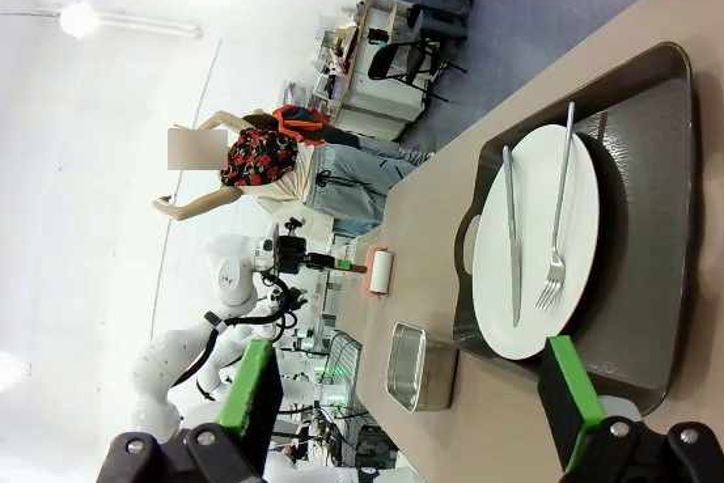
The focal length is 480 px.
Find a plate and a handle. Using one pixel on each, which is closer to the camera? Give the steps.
Plate: at (537, 156), depth ≈ 52.5 cm
Handle: at (571, 109), depth ≈ 44.5 cm
Comparison: 44.5 < 52.5
Answer: handle
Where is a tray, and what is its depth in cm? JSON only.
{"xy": [638, 110], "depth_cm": 39.0}
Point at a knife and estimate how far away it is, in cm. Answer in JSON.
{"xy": [507, 159], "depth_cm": 57.8}
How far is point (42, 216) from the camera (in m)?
3.38
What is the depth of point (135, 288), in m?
3.70
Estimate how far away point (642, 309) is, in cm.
34.4
